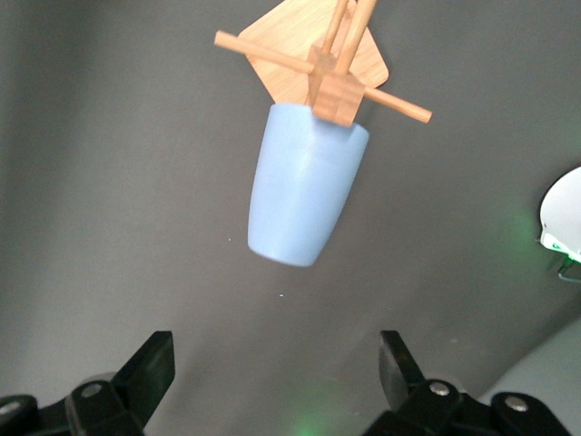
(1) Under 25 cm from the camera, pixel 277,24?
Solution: nope
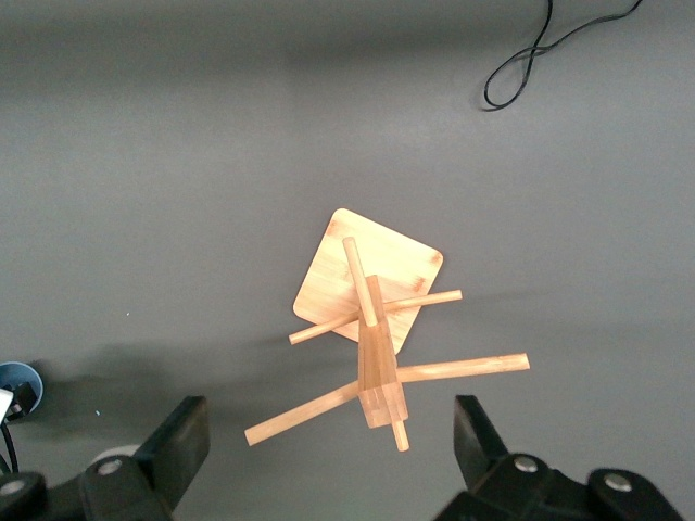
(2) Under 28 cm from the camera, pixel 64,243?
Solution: nope
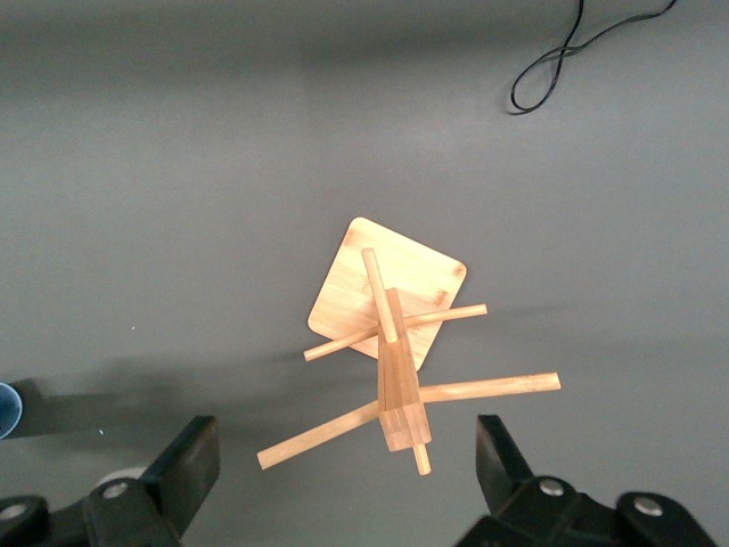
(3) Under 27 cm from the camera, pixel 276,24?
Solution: nope
